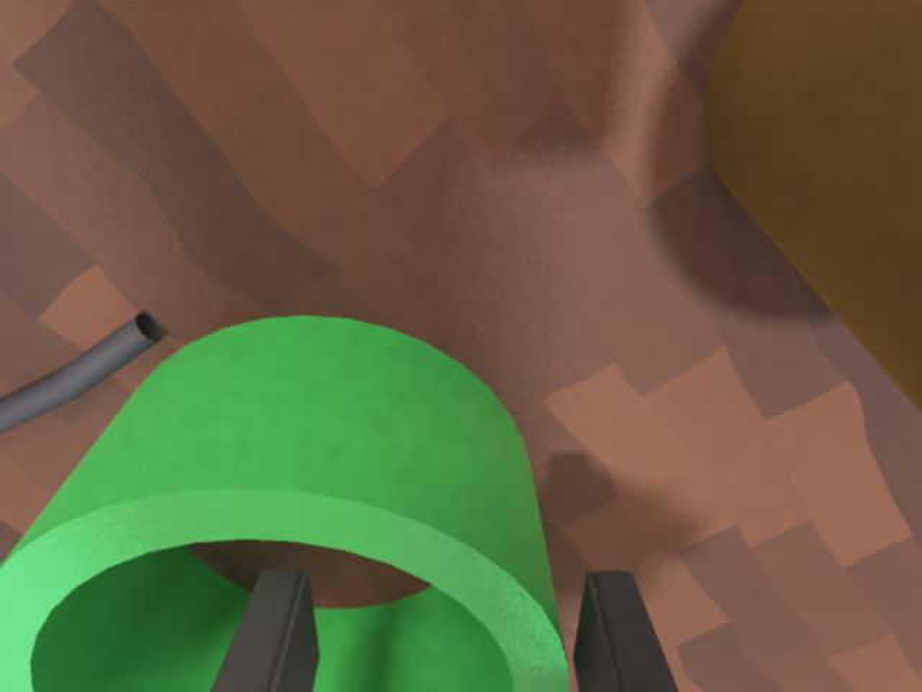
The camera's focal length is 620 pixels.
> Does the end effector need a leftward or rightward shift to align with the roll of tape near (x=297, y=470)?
left
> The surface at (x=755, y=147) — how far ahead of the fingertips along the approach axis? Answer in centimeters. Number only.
0.9
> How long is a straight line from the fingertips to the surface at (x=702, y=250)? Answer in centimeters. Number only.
8.0
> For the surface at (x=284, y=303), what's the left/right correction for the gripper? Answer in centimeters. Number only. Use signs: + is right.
-3.1
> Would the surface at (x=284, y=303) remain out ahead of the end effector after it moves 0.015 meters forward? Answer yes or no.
Yes
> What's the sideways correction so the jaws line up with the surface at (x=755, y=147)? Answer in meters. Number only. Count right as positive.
0.040
